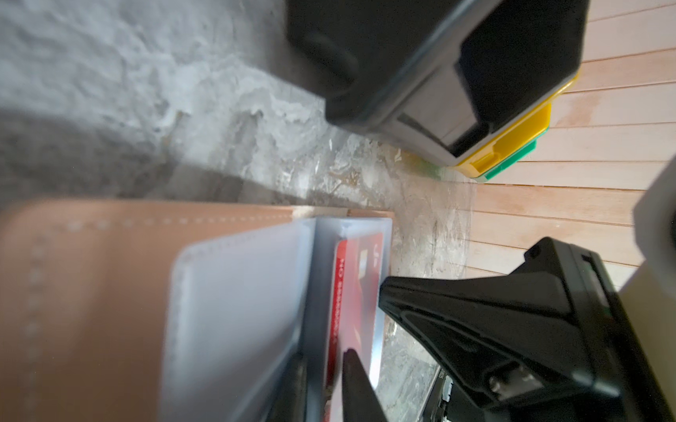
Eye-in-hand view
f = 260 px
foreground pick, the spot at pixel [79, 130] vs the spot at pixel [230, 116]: The spot at pixel [79, 130]
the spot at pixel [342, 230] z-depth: 3.7 inches
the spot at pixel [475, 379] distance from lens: 5.5 inches
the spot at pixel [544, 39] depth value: 5.1 inches
